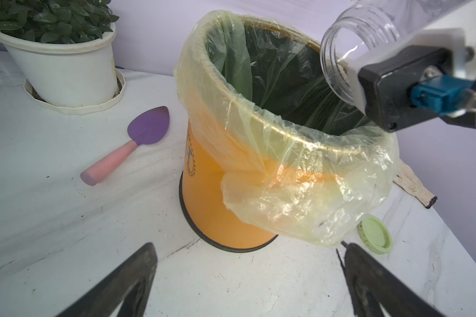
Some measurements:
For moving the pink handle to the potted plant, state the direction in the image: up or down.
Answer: up
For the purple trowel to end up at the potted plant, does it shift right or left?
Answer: left
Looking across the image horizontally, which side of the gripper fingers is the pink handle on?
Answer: left
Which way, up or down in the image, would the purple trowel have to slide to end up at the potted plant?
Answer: up
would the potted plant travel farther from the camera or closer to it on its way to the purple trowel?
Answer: farther
